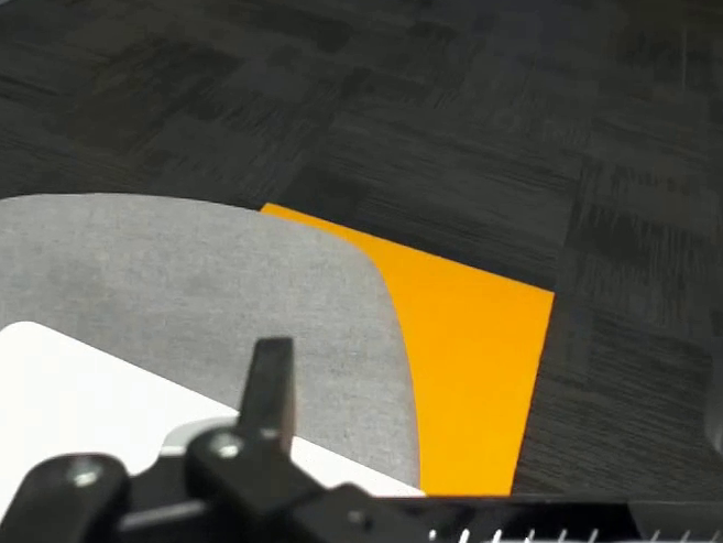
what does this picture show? A close view past a black gripper of flat grey, white and orange surfaces against a dark patterned floor.
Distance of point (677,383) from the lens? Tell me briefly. It's about 1.35 m away.
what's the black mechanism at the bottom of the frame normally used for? It looks like a gripper, which is used for grasping and holding objects.
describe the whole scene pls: A grey, fabric-like surface with a rounded corner fills the left side, with a flat white shape with a rounded corner on it and a flat orange piece sticking out past its right edge. Behind them is a dark, streaky patterned floor that looks like carpet. Black gripper parts with visible screws show along the bottom of the frame.
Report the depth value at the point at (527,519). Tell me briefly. 0.23 m from the camera.
